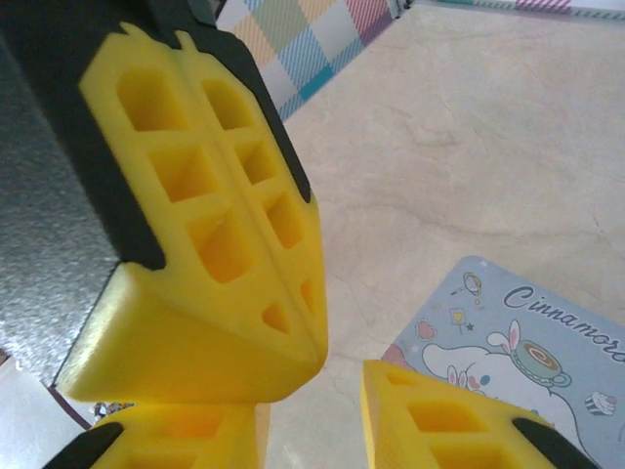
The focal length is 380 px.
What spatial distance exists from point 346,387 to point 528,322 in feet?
0.63

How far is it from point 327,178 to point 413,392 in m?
0.52

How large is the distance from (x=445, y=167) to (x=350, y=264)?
0.17 metres

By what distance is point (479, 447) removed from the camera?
0.191ft

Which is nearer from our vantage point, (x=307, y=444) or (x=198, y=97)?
(x=198, y=97)

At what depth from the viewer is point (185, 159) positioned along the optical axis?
6.0 centimetres

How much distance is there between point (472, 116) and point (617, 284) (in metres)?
0.28

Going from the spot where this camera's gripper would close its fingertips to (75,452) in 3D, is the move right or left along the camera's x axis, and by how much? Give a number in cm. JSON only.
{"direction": "left", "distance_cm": 3.7}

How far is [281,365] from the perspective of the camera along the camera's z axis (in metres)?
0.06

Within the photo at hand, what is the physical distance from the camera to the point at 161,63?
61mm

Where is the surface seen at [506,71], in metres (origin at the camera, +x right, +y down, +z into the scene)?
(0.275, -0.227, 0.527)

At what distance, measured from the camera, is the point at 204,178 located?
62mm

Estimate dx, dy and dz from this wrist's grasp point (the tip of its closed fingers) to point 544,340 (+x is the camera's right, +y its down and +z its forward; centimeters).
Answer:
(16.7, 3.9, 17.7)

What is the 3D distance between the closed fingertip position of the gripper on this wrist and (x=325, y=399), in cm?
33.7

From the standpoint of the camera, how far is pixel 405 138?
0.55m

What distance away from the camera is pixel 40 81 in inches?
1.73

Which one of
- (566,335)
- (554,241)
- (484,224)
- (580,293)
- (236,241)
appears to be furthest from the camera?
(484,224)

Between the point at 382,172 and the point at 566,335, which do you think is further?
the point at 382,172

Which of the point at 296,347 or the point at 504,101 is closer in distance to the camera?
the point at 296,347

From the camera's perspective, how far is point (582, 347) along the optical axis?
0.26 metres

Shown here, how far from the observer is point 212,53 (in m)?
0.07

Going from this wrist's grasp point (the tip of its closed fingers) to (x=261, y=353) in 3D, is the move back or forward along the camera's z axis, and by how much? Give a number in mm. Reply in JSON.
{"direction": "back", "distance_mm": 34}

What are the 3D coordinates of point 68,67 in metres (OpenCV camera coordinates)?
(-0.030, -0.021, 0.048)

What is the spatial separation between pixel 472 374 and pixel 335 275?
22.3 centimetres

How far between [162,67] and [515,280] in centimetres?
31.1

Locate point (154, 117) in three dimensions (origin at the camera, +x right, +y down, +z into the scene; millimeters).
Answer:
(-25, -19, 61)

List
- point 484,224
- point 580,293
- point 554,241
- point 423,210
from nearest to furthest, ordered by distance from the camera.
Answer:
point 580,293
point 554,241
point 484,224
point 423,210
